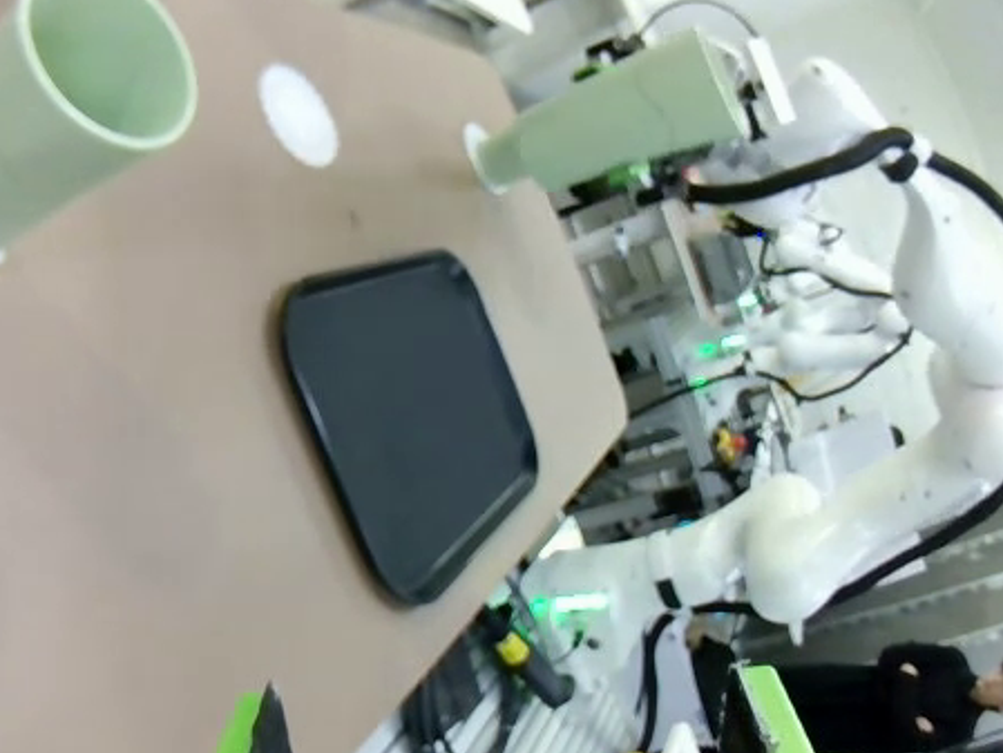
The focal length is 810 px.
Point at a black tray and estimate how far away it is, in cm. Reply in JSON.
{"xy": [396, 367], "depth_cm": 69.0}
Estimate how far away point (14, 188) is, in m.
0.281
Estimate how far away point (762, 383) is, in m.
2.668
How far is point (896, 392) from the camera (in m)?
4.071
